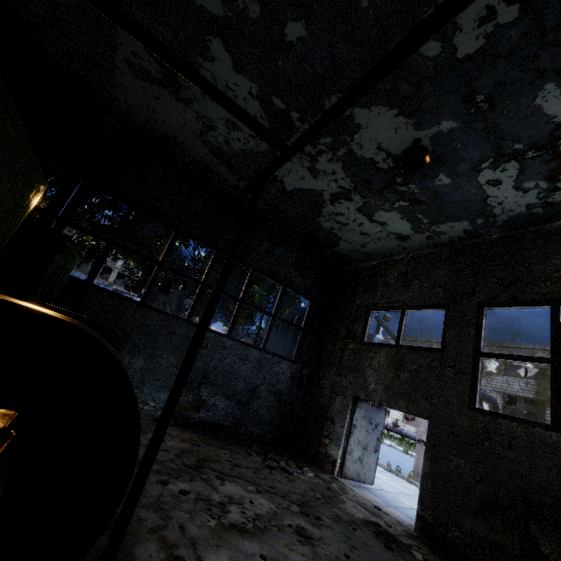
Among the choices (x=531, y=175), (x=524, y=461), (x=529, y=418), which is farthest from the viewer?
(x=529, y=418)

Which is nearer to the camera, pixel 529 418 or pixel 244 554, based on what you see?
pixel 244 554

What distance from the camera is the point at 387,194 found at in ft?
22.8

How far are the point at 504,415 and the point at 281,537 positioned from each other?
472 cm

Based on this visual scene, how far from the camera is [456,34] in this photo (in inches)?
149

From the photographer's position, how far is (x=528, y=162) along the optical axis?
5.11 metres

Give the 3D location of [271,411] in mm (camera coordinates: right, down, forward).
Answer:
(-296, 4216, 9023)

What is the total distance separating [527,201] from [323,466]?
27.9ft

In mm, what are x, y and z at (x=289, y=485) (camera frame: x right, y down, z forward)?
(198, 4407, 6039)

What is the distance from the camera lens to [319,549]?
3.97 meters

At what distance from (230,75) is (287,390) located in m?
8.70

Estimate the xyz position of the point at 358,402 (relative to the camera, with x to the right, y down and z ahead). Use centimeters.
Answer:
(239, 372, 853)

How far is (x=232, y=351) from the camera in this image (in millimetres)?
8578

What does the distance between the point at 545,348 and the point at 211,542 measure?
30.6 m

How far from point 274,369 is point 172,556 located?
252 inches

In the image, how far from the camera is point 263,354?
9109 mm

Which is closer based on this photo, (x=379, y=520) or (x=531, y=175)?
(x=531, y=175)

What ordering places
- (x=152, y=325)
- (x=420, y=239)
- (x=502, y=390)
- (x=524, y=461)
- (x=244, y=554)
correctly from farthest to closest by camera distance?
(x=502, y=390) → (x=420, y=239) → (x=152, y=325) → (x=524, y=461) → (x=244, y=554)

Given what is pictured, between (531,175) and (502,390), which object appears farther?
(502,390)

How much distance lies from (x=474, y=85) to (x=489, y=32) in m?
0.69

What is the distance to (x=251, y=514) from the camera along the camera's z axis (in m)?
4.30

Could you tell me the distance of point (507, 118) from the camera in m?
4.55

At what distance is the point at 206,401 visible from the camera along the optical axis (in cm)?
799
